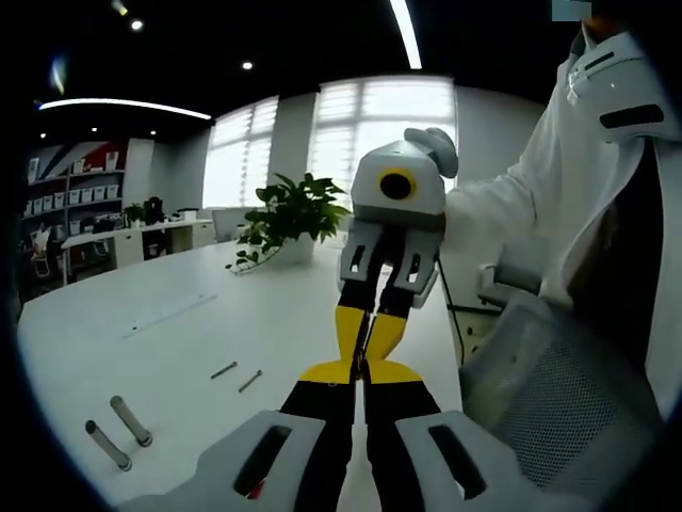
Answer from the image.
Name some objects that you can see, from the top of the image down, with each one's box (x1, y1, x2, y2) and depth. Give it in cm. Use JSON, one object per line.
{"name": "white window blind", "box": [309, 77, 457, 192], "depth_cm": 238.1}
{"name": "white window blind", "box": [202, 97, 278, 208], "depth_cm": 307.5}
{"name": "green potted plant", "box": [227, 173, 351, 273], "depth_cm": 80.4}
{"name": "white desk", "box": [61, 220, 213, 286], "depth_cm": 257.8}
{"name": "gray mesh chair", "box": [477, 237, 549, 308], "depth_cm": 168.3}

